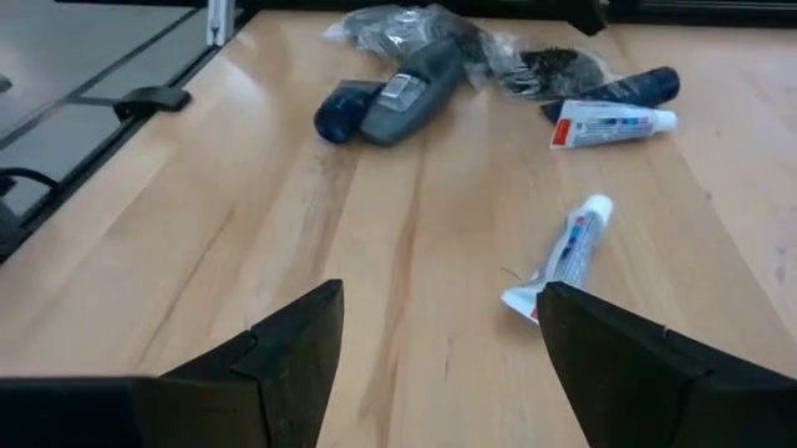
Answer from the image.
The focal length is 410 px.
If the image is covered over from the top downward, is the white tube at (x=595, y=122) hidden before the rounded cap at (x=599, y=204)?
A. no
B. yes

B.

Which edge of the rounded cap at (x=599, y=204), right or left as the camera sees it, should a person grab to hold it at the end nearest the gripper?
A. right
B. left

B.

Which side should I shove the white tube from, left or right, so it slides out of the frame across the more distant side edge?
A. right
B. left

A.

